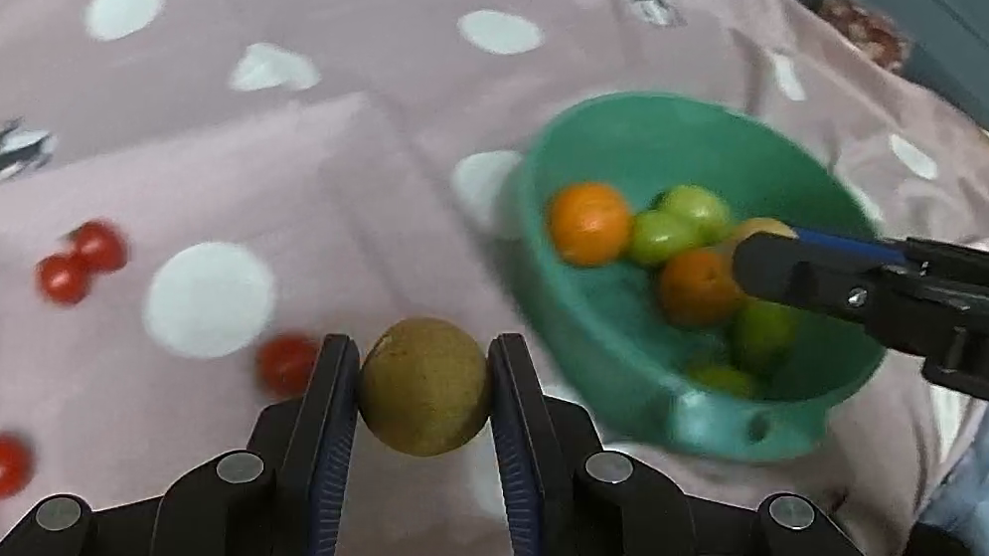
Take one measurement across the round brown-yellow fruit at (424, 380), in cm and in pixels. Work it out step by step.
Physical size ~ 2.6 cm
Edge pixels: (424, 318), (424, 456)
Size in the image = 456 - 318 = 138 px
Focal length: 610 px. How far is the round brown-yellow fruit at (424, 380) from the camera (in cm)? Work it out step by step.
Distance from the camera = focal length * physical size / size in the image = 610 * 2.6 / 138 = 11.5 cm
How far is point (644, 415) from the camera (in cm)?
21.8
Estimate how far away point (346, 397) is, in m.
0.101
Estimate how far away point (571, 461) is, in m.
0.081
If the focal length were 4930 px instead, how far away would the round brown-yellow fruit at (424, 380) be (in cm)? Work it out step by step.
Distance from the camera = focal length * physical size / size in the image = 4930 * 2.6 / 138 = 92.9 cm
